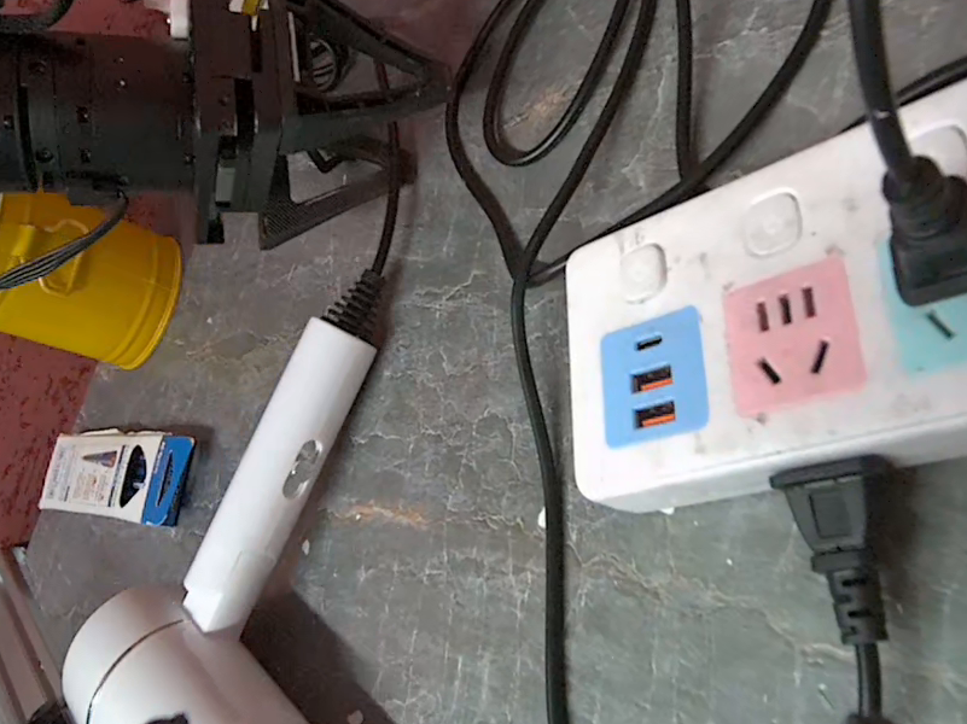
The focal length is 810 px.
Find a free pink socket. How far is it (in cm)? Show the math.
Pixel: (793, 340)
Opposite edges: (779, 274), (804, 403)
Size in the image = sqrt((804 - 779)^2 + (403 - 274)^2) = 131 px
True size: about 3.2 cm
Depth = focal length * true size / size in the image = 810 * 3.2 / 131 = 19.8 cm
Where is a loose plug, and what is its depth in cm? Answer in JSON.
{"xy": [833, 509], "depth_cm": 19.7}
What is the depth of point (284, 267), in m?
0.460
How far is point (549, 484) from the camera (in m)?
0.282
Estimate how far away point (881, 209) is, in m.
0.202
